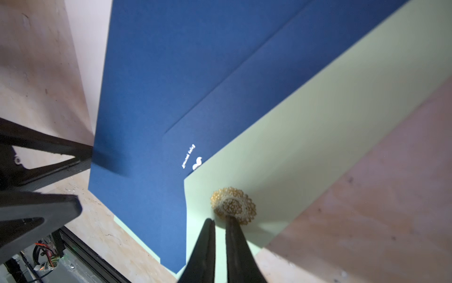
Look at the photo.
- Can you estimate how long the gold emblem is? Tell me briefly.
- 27 millimetres or so.
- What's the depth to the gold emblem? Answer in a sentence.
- The camera is 90 millimetres from the gold emblem.
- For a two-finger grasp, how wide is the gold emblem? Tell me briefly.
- 16 millimetres
